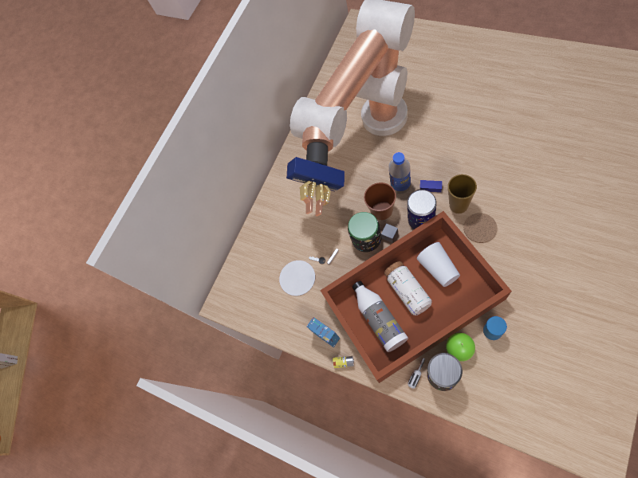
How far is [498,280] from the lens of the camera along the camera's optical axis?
1.094 metres

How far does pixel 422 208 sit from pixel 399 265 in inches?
6.16

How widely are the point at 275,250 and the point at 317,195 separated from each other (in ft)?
0.797

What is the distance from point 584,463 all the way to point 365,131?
40.03 inches

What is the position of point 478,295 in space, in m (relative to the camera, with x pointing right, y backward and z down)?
(0.402, -1.161, 0.144)

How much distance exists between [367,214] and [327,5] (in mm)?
762

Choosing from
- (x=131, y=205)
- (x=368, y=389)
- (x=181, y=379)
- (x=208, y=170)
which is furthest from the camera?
(x=181, y=379)

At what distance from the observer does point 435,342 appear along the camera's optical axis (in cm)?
109.3

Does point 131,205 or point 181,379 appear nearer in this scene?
point 131,205

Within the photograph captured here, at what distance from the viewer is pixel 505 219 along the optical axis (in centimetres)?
122.5

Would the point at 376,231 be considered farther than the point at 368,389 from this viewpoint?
No

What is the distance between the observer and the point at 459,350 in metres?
1.067

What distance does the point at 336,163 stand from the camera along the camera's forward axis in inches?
54.89

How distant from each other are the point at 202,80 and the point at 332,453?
1056mm

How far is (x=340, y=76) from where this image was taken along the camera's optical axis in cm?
115.7

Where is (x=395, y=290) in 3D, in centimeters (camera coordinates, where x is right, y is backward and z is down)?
(19.5, -117.3, 13.1)

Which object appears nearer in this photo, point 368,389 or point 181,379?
point 368,389

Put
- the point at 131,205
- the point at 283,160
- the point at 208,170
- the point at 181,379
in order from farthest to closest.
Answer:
the point at 181,379
the point at 283,160
the point at 208,170
the point at 131,205

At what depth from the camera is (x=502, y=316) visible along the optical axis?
113.3 centimetres

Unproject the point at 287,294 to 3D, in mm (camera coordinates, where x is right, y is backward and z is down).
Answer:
(-87, -1266, 153)

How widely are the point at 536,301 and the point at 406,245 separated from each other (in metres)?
0.343

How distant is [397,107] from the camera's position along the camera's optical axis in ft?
4.547

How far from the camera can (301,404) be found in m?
2.021
